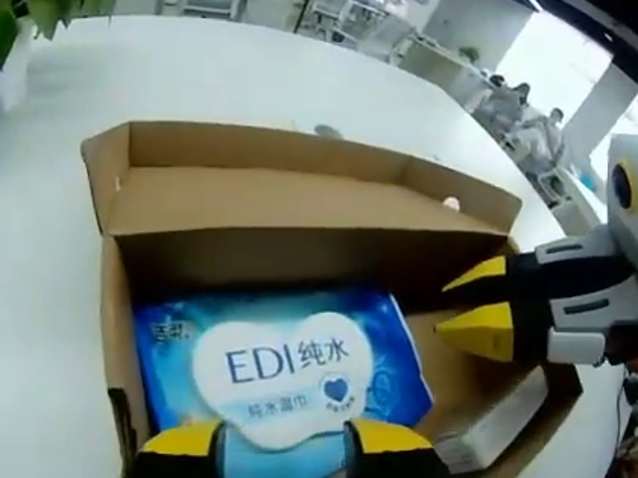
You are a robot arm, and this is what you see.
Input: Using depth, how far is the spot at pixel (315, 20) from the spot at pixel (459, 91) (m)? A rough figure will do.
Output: 2.3 m
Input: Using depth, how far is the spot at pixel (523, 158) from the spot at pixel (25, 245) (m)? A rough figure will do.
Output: 4.0 m
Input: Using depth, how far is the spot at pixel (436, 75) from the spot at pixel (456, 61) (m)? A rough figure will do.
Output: 0.4 m
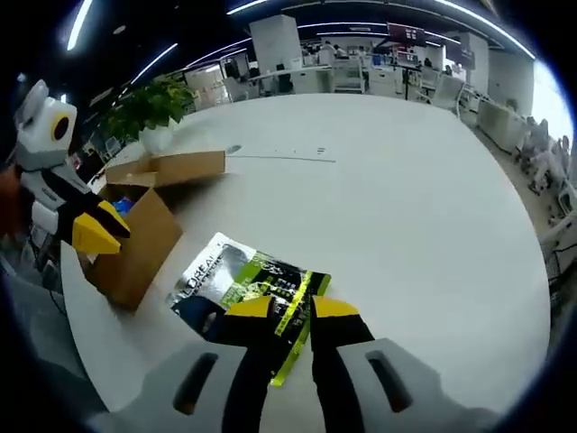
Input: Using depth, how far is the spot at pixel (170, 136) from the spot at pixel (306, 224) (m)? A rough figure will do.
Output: 0.7 m
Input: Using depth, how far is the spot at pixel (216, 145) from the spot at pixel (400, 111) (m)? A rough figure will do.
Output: 0.6 m
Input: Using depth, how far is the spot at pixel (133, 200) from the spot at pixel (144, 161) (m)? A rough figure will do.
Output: 0.2 m
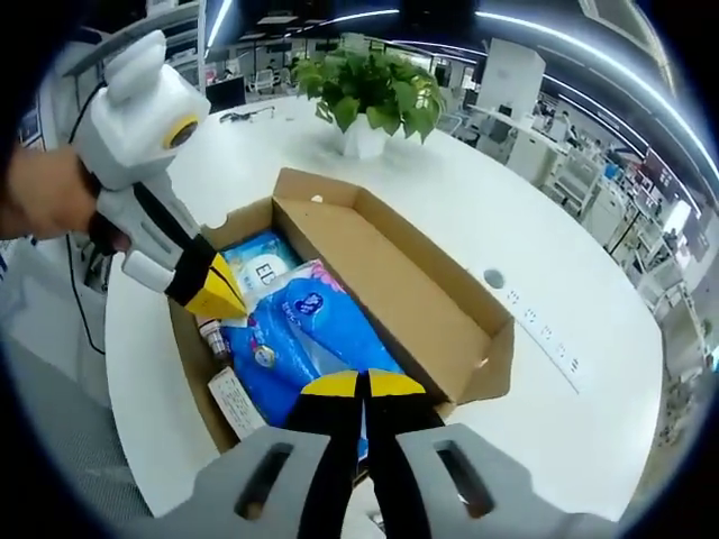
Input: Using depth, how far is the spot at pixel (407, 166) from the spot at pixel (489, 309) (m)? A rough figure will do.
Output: 0.4 m
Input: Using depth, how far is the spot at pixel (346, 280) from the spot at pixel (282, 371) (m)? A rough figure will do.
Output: 0.1 m
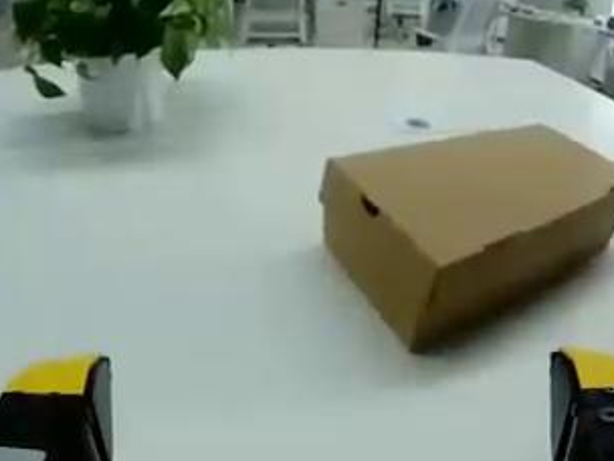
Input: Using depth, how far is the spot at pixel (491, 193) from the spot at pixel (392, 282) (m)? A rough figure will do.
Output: 0.1 m
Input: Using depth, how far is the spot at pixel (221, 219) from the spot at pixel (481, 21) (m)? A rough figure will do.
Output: 2.7 m
